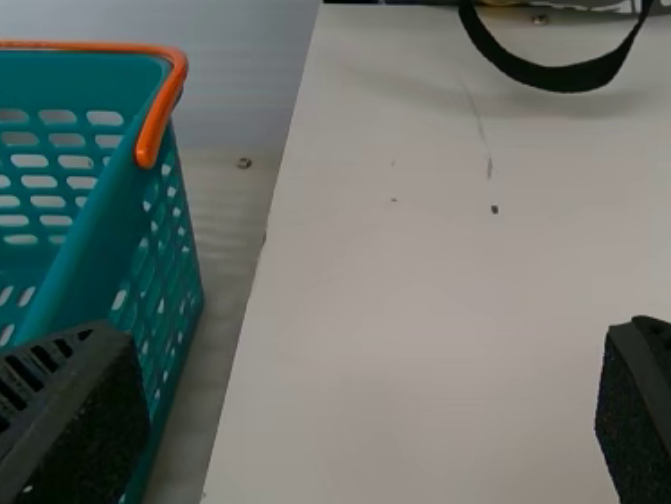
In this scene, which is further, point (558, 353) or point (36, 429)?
point (558, 353)

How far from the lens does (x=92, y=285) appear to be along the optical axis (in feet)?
1.09

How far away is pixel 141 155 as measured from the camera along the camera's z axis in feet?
1.17

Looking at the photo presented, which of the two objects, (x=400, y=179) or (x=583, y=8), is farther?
(x=583, y=8)

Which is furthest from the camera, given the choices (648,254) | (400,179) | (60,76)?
(60,76)

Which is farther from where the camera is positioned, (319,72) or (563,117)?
(319,72)

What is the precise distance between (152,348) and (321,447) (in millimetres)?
166

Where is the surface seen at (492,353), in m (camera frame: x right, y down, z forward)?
(0.076, 0.049, 0.332)

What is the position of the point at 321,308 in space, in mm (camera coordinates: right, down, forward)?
(-7, 29, 360)

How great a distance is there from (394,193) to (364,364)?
0.12 metres

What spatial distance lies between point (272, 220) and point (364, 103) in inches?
4.63

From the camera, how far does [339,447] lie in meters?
0.31

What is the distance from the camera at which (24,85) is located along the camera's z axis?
19.02 inches

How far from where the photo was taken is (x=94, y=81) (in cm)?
47.2

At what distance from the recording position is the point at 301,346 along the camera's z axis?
0.35 m

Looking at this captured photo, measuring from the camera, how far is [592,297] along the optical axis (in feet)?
1.14

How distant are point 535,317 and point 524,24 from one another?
0.28m

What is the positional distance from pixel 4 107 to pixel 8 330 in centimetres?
16.8

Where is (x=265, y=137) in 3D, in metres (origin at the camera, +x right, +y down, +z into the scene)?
(-0.086, -0.143, 0.905)

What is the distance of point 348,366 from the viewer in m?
0.34

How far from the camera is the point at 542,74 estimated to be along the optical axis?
1.305 ft

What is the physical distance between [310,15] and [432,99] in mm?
353

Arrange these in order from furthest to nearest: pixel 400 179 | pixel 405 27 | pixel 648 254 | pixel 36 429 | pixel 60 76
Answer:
1. pixel 405 27
2. pixel 60 76
3. pixel 400 179
4. pixel 648 254
5. pixel 36 429
